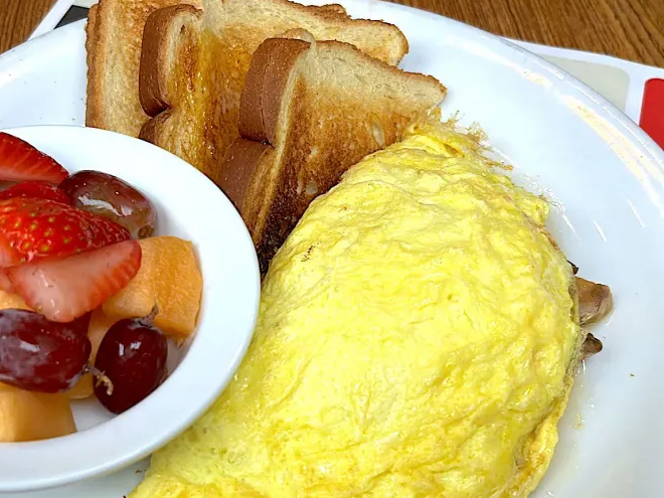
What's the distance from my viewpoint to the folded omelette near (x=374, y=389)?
Maybe 26.0 centimetres.
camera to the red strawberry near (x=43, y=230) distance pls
23.9 centimetres from the camera.
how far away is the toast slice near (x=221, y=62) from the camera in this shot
35.9 centimetres from the camera.
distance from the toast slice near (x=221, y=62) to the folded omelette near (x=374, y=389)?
Close to 16.2 centimetres.
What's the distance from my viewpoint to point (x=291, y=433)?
Point (x=291, y=433) sits about 26.4 centimetres away.
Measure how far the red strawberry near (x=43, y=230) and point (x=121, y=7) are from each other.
16.0 centimetres or so.
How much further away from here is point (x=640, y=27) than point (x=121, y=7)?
The gap is 7.8 centimetres.
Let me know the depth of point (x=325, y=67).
Estimated at 33.3 centimetres.
